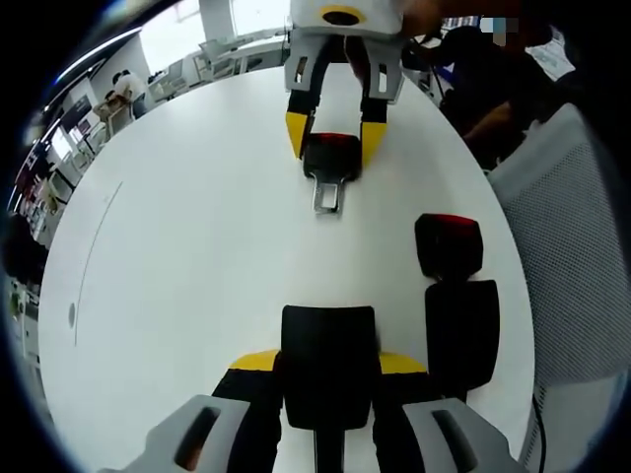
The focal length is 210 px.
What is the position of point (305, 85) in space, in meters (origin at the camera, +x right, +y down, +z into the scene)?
(-0.019, -0.149, 0.141)

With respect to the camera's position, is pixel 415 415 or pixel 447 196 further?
pixel 447 196

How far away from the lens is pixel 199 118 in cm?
26.2

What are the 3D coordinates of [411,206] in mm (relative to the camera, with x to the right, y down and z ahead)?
(76, -42, 174)

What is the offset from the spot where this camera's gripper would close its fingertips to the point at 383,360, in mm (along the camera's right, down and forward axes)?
(24, -7, -25)

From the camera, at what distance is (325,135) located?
0.579 ft

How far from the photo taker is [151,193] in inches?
7.43

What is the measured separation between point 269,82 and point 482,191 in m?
0.431

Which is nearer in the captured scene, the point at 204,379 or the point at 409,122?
the point at 204,379

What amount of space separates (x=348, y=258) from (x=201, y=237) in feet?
0.417

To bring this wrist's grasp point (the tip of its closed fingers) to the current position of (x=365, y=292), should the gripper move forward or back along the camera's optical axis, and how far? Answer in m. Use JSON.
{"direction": "forward", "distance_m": 0.027}

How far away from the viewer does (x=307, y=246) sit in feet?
0.515

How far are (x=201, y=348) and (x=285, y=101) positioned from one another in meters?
0.339

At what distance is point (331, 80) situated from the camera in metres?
0.308

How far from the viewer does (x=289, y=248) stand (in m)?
0.156

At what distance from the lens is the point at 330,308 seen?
10.9 centimetres

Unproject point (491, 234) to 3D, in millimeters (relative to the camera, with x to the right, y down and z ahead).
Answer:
(166, -20, 163)

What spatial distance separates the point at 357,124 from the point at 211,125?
22.0 centimetres

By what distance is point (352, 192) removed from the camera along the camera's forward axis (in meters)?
0.179

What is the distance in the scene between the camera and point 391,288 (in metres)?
0.143

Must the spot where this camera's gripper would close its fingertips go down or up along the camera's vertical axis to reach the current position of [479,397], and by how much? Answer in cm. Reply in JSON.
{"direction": "down", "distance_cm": 5.6}

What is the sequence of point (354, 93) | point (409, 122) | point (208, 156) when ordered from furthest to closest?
point (354, 93)
point (409, 122)
point (208, 156)

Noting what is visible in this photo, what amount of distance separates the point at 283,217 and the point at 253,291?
64 mm

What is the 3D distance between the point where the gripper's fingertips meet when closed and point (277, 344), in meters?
0.038

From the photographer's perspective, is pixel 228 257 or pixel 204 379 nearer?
pixel 204 379

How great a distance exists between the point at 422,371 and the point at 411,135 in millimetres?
260

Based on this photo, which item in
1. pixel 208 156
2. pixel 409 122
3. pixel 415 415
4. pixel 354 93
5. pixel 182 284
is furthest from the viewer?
pixel 354 93
